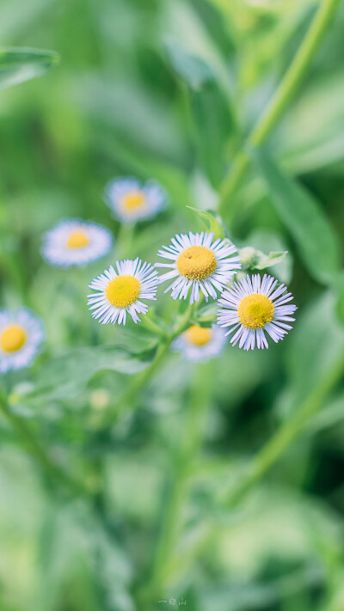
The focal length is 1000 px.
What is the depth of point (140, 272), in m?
0.188
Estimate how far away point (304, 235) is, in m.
0.239
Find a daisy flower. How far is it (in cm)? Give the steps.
Position in the image: (198, 265)
Edges: (160, 276), (239, 258)
Size in pixels = √((239 − 160)² + (276 − 258)²) = 81 px
Real size ≈ 1.5 cm
Depth = focal length × real size ÷ size in pixels = 1000 × 1.5 ÷ 81 = 18.5 cm
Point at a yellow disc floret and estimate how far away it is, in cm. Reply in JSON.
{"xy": [196, 263], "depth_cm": 18.5}
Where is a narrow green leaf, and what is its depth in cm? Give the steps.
Position in the image: (205, 111)
Edges: (175, 42), (218, 185)
Size in pixels = √((218 − 175)² + (185 − 42)²) = 149 px
Real size ≈ 3.9 cm
Depth = focal length × real size ÷ size in pixels = 1000 × 3.9 ÷ 149 = 26.2 cm
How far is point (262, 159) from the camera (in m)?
0.240
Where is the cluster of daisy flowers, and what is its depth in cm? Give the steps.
Position in the image: (193, 284)
Edges: (95, 278), (293, 311)
Size in pixels = √((293 − 95)² + (311 − 278)²) = 201 px
Real size ≈ 3.7 cm
Depth = focal length × real size ÷ size in pixels = 1000 × 3.7 ÷ 201 = 18.4 cm
